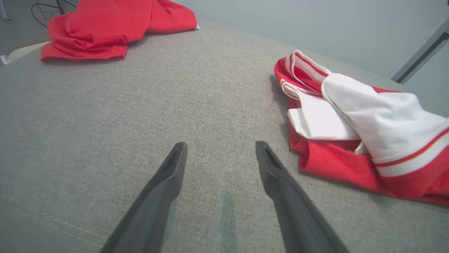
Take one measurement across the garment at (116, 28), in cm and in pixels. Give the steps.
True size: about 21.6 cm
Edge pixels: (48, 31), (197, 25)
Size in the image = sqrt((197 - 48)^2 + (31 - 25)^2) = 149 px
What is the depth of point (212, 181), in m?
0.145
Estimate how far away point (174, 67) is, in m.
0.221
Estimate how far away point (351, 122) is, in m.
0.166
